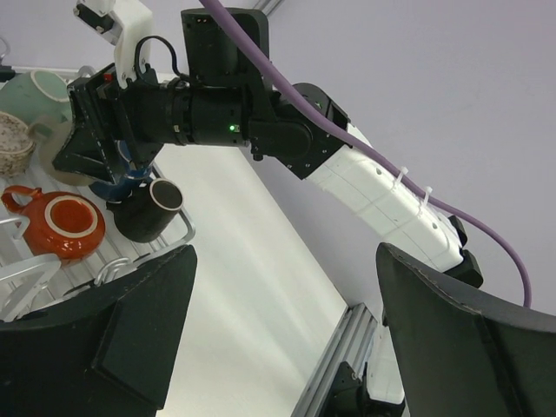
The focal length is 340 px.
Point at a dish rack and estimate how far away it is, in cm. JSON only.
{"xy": [22, 271], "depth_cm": 17.9}
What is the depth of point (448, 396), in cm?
8.3
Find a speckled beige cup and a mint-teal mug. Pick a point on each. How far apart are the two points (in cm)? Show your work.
Speckled beige cup: at (16, 145), depth ≈ 37.2 cm
Mint-teal mug: at (33, 95), depth ≈ 39.8 cm
Gap across the image ≈ 6.5 cm
Depth gap = 39.8 - 37.2 = 2.6 cm
Total distance = √(gap across the image² + depth gap²) = √(6.5² + 2.6²) = 7.0 cm
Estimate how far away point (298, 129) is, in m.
0.295
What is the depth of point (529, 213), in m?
0.670
